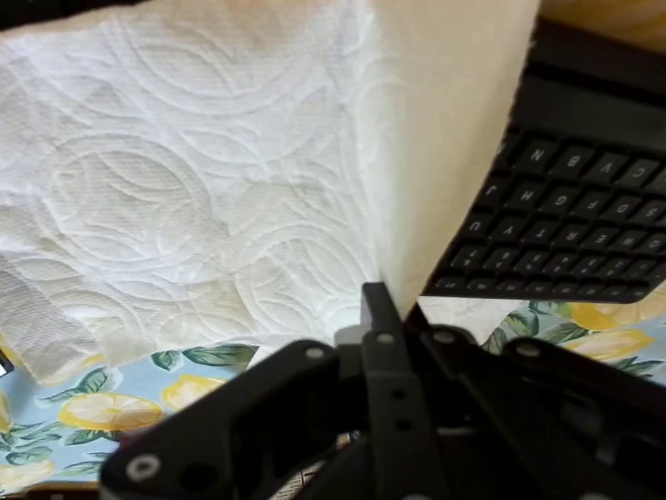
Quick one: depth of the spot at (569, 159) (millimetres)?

The spot at (569, 159) sits about 216 millimetres away.

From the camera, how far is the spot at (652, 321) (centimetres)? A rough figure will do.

The spot at (652, 321) sits about 42 centimetres away.

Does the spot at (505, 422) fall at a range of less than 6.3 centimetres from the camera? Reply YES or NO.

NO

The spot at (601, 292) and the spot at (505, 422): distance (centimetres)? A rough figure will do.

Roughly 25 centimetres in a straight line.

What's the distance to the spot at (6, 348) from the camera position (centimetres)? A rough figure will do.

That's 30 centimetres.

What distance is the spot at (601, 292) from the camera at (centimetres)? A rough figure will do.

I'd estimate 31 centimetres.

